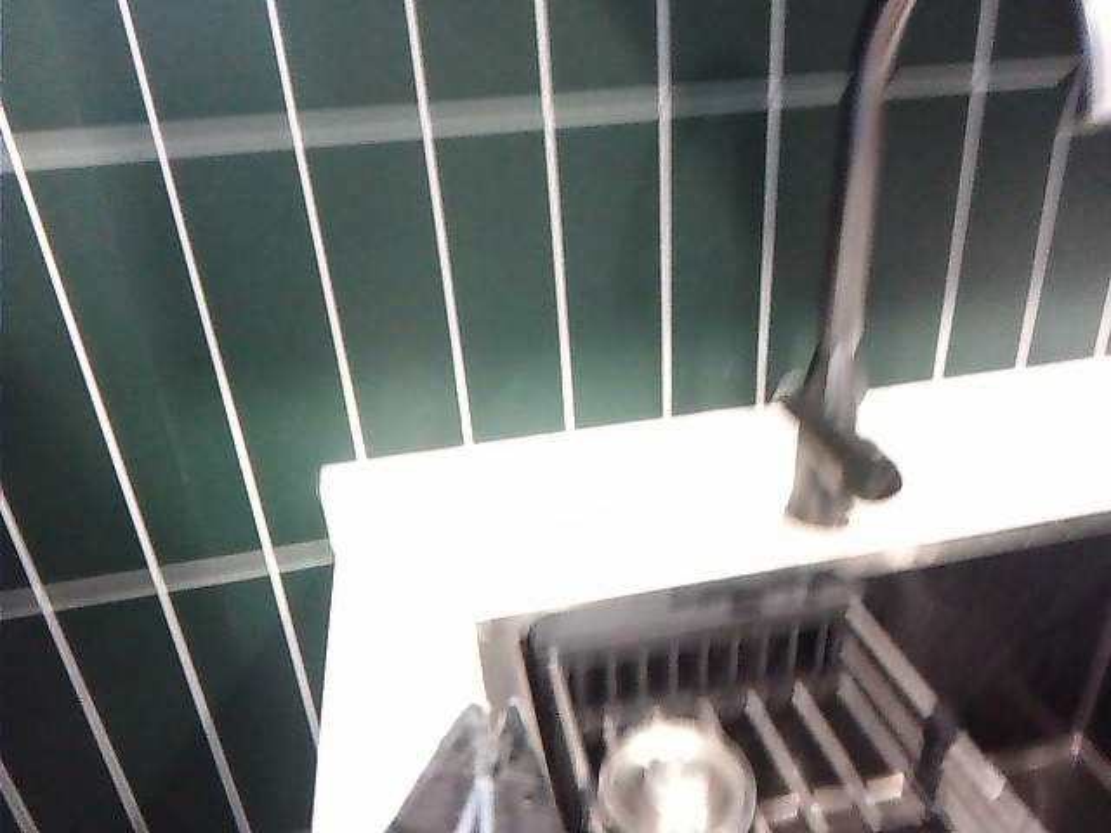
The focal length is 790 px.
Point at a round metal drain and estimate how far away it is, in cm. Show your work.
Pixel: (679, 783)
Edge pixels: (601, 772), (750, 772)
Size in the image = 750 - 601 = 149 px
Actual size ~ 8.4 cm
Distance from the camera = focal length * actual size / size in the image = 790 * 8.4 / 149 = 44.5 cm
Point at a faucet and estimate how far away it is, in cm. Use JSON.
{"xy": [842, 346], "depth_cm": 51.7}
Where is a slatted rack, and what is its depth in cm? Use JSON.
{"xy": [816, 712], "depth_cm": 50.4}
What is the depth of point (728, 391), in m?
0.61
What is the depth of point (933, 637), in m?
0.55
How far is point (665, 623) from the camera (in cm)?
47.6
